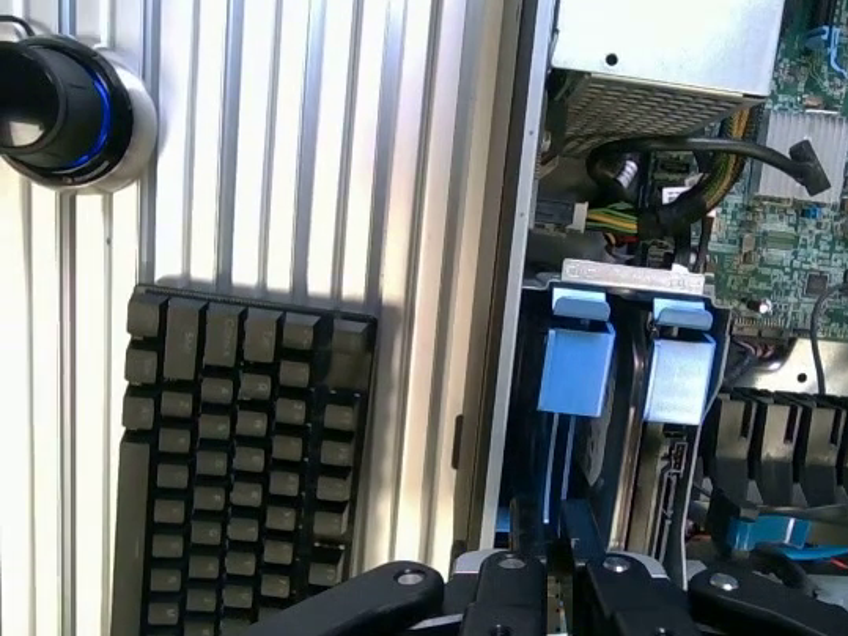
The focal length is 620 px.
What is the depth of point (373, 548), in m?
0.35
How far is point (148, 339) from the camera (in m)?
0.30
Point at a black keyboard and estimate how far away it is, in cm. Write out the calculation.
Pixel: (246, 402)
Edges: (118, 484), (355, 498)
Apparent span = sqrt((355 - 118)^2 + (498 - 484)^2) = 237 px
True span ≈ 11.8 cm
Depth = focal length * true span / apparent span = 620 * 11.8 / 237 = 30.9 cm
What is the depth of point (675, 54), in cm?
16.5
